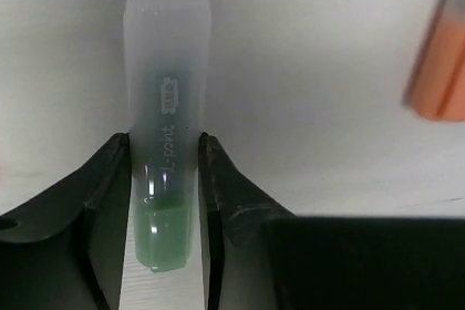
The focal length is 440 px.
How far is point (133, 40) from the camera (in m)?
0.133
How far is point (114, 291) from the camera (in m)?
0.106
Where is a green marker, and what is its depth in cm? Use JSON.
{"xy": [165, 20], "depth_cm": 12.9}
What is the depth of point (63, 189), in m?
0.095
